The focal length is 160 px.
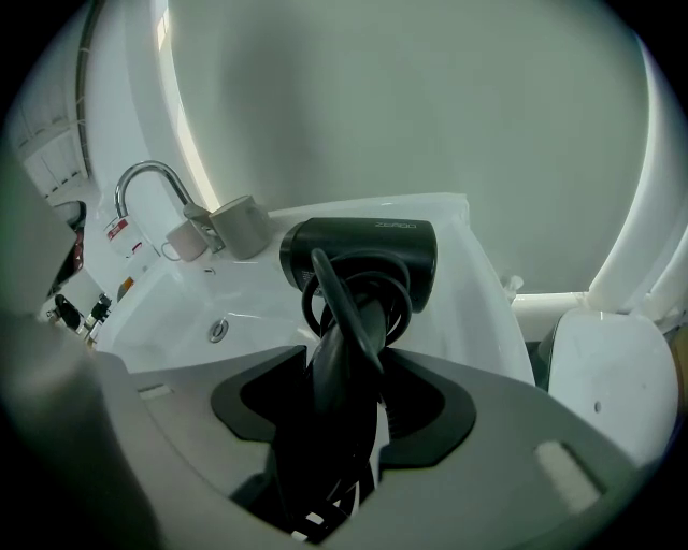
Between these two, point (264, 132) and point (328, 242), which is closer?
point (328, 242)

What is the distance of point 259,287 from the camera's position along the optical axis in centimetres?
29.0

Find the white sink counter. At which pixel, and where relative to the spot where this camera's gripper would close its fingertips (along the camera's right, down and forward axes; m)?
(473, 289), offset (0.139, -0.035, 0.036)

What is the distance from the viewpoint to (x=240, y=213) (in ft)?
0.716

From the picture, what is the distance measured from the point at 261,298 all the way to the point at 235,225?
0.150 m

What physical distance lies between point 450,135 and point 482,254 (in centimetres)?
27.8

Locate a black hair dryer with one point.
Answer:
(366, 252)

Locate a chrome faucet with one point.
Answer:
(174, 179)

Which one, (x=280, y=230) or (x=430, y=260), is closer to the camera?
(x=430, y=260)

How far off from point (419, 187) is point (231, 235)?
0.406m

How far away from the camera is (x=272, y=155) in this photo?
35.9cm

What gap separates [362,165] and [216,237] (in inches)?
14.84

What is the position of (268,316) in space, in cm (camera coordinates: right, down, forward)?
(-16.2, 9.4, 31.6)

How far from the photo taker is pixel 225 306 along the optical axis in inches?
14.12

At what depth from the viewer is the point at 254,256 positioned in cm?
26.6

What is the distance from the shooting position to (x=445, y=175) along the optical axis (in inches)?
11.95

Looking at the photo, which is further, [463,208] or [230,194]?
[230,194]

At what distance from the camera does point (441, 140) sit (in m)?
0.256

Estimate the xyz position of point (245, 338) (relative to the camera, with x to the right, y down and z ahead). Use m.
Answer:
(-0.214, 0.145, 0.302)

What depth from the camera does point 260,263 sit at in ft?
0.848
